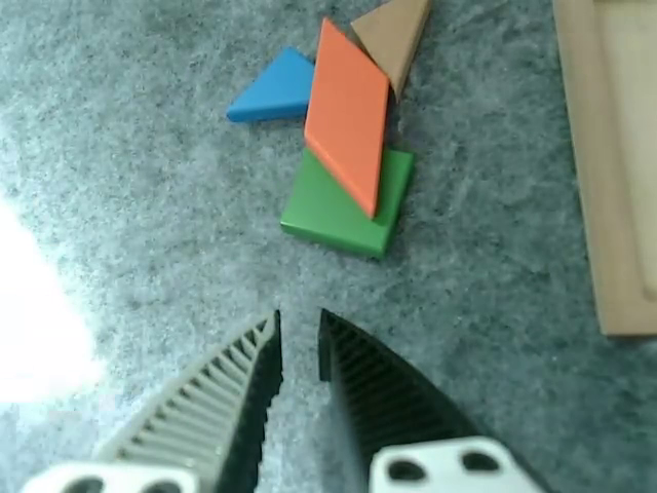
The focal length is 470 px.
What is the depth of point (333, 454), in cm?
13.5
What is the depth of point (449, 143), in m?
0.14
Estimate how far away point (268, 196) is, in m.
0.15
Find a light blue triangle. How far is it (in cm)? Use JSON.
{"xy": [272, 92], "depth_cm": 15.2}
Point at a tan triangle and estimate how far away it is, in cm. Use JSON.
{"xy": [395, 31], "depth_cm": 15.1}
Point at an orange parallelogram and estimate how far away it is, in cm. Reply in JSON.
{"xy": [349, 114], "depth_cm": 14.5}
